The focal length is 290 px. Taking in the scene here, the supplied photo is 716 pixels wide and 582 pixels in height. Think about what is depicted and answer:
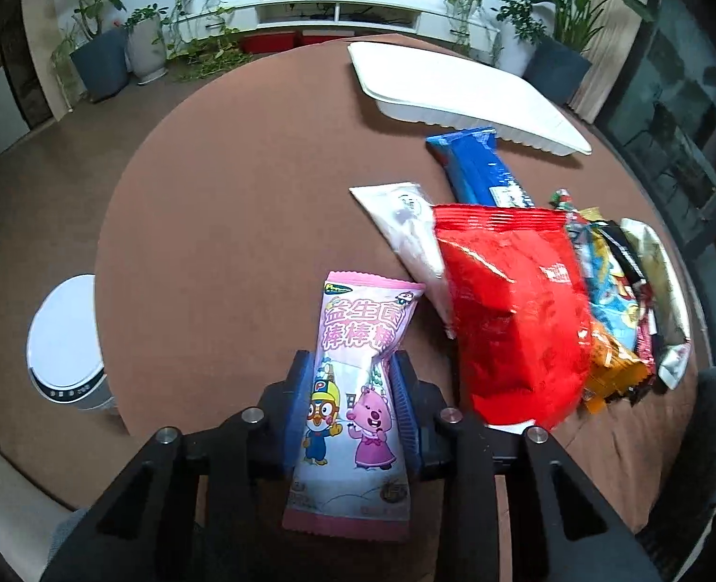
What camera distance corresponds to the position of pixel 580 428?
14.2 centimetres

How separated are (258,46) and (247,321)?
2.216 m

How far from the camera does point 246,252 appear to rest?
17.0 centimetres

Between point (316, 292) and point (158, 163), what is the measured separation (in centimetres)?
20.0

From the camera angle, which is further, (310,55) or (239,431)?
(310,55)

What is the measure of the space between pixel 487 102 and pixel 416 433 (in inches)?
16.96

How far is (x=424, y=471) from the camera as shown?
6.6cm

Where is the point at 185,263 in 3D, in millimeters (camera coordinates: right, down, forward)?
(-109, -17, 161)

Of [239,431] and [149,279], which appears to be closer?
[239,431]

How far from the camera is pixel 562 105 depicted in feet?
5.484

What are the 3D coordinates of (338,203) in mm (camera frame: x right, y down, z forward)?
(-13, -60, 194)

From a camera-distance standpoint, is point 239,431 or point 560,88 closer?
point 239,431

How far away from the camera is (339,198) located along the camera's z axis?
19.6cm

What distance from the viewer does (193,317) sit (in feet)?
0.478

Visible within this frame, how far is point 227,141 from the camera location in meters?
0.219

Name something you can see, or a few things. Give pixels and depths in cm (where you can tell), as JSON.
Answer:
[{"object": "blue packet", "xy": [479, 167]}, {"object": "white pouch", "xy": [406, 229]}, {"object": "red bag", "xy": [512, 314]}, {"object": "white bin", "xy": [65, 347]}, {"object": "round brown table", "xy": [228, 210], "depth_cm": 18.4}, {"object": "white tray", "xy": [455, 96]}]

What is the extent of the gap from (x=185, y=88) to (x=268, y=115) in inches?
69.34

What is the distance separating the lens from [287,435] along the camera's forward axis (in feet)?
0.246
